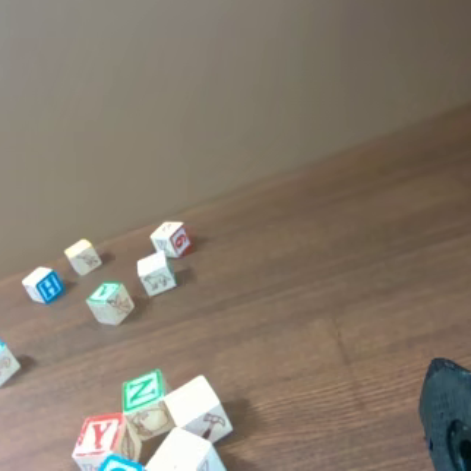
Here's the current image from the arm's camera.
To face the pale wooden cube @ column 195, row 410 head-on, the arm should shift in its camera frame down.
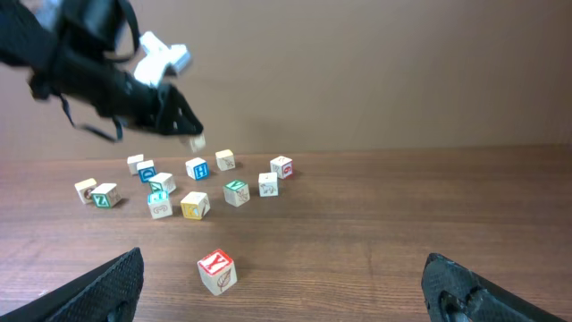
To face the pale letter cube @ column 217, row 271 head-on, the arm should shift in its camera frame down.
